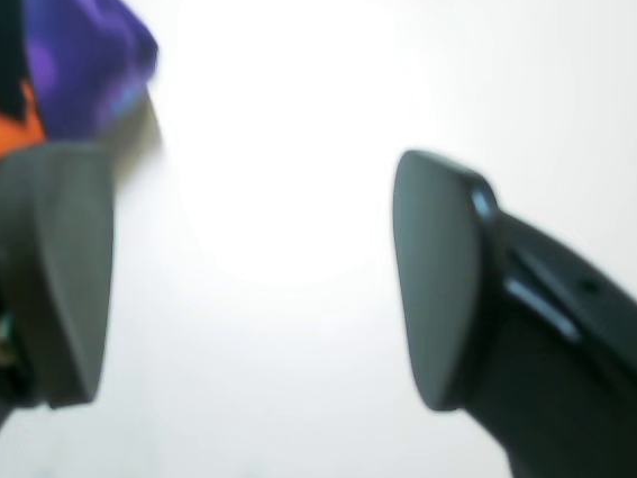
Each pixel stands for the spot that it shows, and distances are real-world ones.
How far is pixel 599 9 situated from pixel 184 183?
172 millimetres

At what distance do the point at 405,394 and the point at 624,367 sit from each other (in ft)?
0.394

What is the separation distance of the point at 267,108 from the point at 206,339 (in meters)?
0.085

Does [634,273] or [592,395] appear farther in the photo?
[634,273]

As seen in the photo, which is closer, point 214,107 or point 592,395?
point 592,395

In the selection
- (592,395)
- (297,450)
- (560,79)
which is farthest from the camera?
(560,79)

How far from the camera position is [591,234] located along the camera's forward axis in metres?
0.207

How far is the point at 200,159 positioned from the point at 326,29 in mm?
72

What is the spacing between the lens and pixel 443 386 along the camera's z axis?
0.092 meters

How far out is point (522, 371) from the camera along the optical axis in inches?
3.17

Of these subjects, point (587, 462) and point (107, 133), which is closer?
point (587, 462)

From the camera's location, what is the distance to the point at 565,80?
23.1 centimetres

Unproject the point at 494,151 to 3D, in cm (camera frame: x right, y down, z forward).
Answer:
(5.9, -3.0, 21.6)

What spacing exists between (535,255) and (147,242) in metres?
0.137

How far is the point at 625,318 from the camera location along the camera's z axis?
7.2cm

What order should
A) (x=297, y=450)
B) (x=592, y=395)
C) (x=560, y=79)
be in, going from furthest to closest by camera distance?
(x=560, y=79), (x=297, y=450), (x=592, y=395)

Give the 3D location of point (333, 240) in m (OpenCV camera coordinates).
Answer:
(0.004, 0.000, 0.198)

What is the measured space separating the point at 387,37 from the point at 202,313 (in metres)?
0.124

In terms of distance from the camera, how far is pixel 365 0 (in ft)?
0.786

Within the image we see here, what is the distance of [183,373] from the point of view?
17.7cm

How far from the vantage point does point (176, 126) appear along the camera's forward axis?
8.25 inches

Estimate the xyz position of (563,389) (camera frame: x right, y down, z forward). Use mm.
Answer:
(27, 17, 74)

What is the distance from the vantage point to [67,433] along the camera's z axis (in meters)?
0.167
